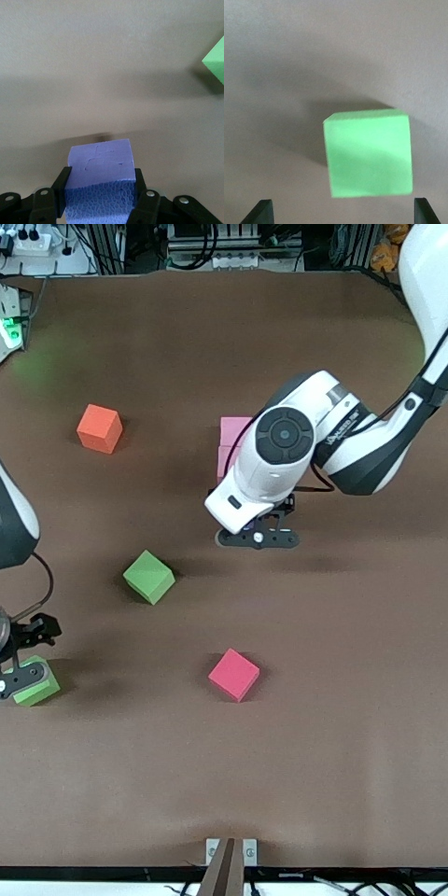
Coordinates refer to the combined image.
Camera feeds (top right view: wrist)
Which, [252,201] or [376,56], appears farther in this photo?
[252,201]

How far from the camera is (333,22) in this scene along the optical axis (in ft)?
0.75

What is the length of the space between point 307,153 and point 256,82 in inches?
3.42

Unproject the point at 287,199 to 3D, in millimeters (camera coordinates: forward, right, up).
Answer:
(256, -50, -91)

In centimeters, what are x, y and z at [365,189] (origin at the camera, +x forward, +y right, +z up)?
(17.5, 2.2, -5.8)

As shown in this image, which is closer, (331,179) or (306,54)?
(331,179)

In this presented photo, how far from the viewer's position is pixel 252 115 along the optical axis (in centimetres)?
24.9

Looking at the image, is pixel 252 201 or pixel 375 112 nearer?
pixel 375 112

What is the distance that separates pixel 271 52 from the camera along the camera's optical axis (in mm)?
239

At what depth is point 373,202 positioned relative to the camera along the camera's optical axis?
0.24 metres

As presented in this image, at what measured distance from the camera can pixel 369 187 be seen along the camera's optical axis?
17.5 centimetres

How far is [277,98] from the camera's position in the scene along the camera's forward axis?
9.59 inches

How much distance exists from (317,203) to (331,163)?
0.10m

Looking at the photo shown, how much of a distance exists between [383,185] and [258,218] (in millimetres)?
87

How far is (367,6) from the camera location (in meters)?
0.22

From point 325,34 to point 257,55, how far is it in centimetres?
6.9

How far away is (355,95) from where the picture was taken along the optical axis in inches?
9.19
